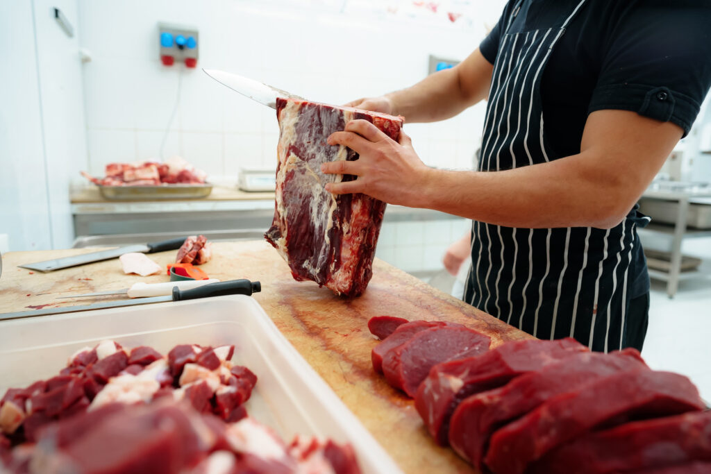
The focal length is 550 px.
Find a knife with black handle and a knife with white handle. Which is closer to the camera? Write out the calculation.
Knife with black handle: pixel (105, 255), depth ≈ 118.2 cm
Knife with white handle: pixel (150, 289), depth ≈ 91.3 cm
Compare the depths: 91.3 < 118.2
Closer: knife with white handle
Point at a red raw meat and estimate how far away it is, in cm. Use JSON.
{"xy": [320, 212], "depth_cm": 96.5}
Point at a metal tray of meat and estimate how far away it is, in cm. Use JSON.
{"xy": [154, 191], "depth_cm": 185.3}
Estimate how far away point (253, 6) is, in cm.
232.8
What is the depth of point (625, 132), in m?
0.808
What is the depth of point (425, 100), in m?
1.299
